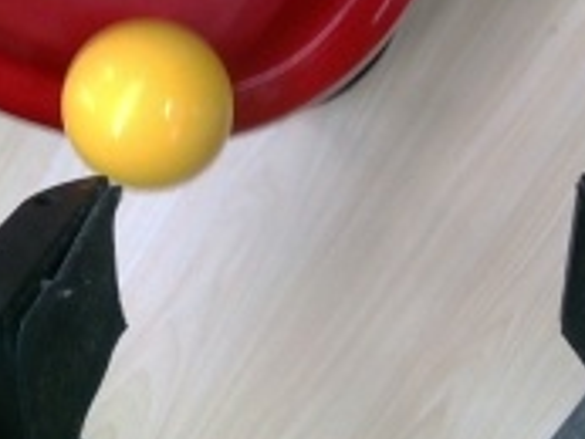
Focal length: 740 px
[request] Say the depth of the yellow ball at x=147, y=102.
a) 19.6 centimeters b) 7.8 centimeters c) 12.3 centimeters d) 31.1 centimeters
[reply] c) 12.3 centimeters
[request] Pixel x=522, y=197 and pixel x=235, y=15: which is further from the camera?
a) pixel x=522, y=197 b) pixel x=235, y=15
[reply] a) pixel x=522, y=197
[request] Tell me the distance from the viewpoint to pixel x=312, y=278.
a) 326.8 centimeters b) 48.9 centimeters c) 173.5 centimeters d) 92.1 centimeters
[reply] b) 48.9 centimeters
